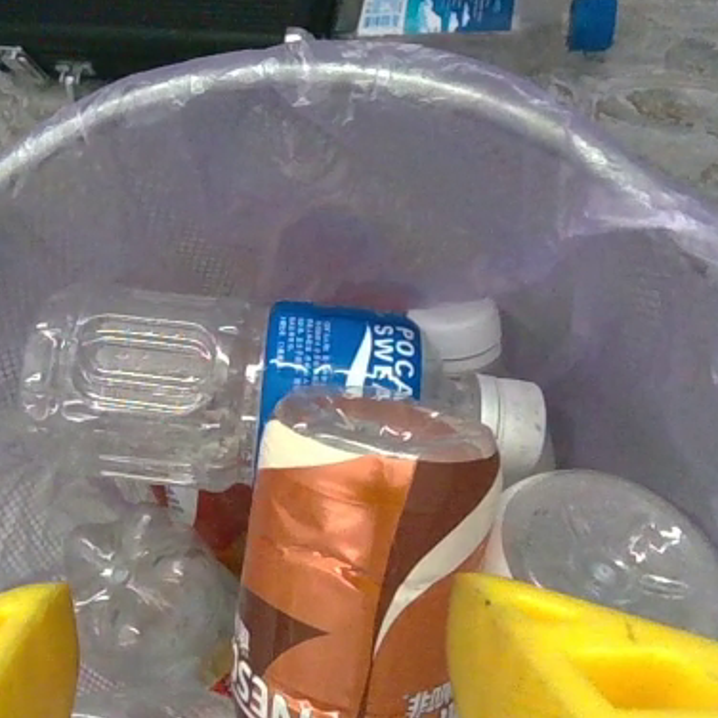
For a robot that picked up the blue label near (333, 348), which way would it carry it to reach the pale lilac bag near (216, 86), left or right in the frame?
Left.
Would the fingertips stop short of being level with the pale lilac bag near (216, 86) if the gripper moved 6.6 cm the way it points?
Yes.
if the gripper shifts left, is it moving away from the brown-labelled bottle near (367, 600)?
Yes.
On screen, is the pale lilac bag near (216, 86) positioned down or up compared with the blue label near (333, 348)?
Up.
